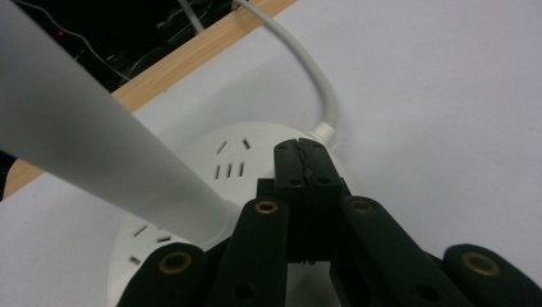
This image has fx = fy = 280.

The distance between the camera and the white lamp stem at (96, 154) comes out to 63 mm.
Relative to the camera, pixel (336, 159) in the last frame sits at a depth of 151 mm.
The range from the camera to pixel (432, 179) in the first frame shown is 130 mm.
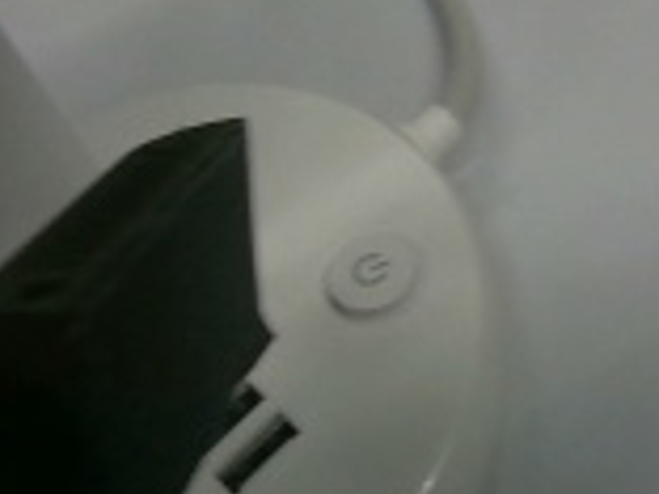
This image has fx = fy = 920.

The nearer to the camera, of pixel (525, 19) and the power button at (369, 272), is the power button at (369, 272).
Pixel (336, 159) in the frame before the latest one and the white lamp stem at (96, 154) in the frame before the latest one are 115 mm apart.
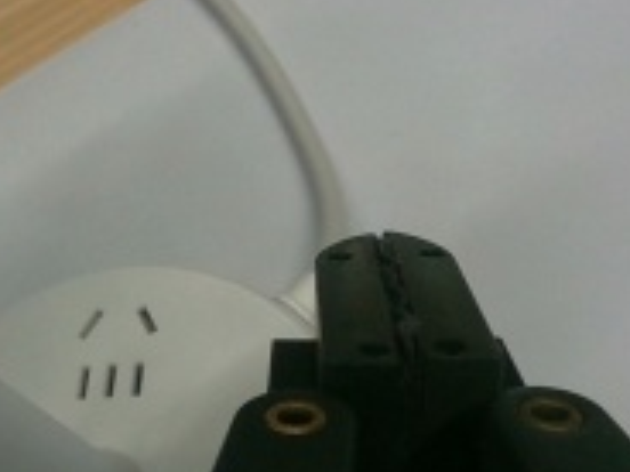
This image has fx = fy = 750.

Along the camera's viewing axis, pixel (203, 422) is 155 mm out.
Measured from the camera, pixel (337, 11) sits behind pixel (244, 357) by 95 mm.
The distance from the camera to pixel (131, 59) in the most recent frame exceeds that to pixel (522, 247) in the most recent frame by 65 mm.
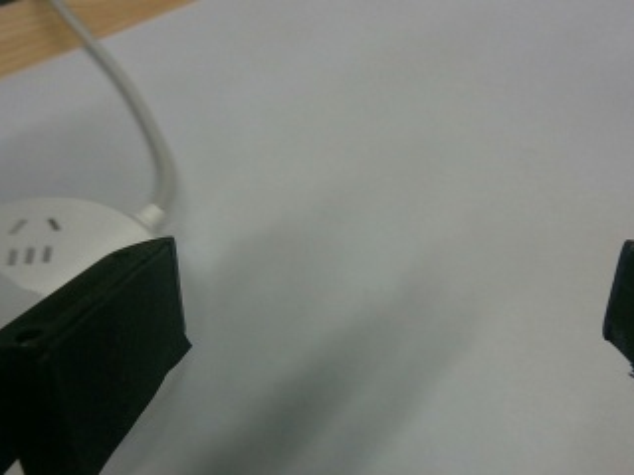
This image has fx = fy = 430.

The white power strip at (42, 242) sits 189 mm from the camera.
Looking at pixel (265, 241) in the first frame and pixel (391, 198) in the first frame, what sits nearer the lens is pixel (265, 241) in the first frame.
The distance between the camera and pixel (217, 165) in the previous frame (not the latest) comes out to 231 mm.
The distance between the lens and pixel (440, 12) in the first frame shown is 185 mm.
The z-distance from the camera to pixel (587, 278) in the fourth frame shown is 226 mm.
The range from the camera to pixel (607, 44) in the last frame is 326 mm.
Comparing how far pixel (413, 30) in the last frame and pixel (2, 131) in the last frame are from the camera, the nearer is pixel (2, 131) in the last frame.
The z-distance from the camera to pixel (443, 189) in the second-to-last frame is 211 mm.
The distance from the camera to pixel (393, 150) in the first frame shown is 144 mm.
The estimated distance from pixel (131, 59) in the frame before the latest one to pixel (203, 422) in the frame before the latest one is 153 mm.
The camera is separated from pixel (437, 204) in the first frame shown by 123 mm.
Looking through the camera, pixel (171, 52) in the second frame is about 251 mm away.
